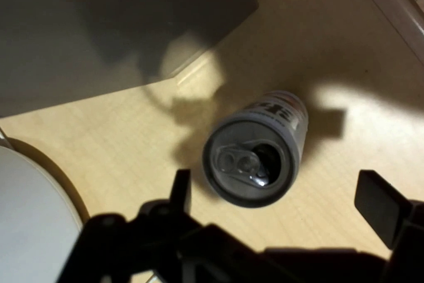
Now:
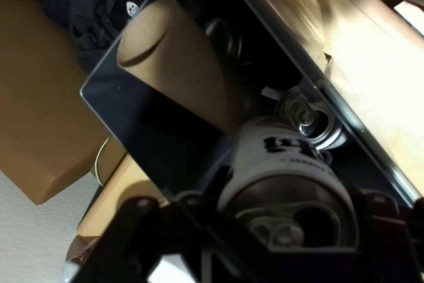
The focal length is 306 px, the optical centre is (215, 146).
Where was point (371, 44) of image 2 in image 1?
out of view
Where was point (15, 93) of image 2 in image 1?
out of view
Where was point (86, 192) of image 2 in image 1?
out of view
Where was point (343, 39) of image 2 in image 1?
out of view
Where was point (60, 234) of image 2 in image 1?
out of view
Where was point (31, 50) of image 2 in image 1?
out of view
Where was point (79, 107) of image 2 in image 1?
out of view
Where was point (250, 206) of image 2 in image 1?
moved
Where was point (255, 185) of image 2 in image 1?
moved
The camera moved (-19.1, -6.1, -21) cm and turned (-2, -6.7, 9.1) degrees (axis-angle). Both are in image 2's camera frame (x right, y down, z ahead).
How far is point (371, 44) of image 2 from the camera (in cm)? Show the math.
In image 1: out of view, so can't triangulate
Depth by eye ≈ 46.1 cm
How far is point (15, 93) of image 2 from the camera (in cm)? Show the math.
In image 1: out of view, so can't triangulate
Depth by eye ≈ 80.4 cm
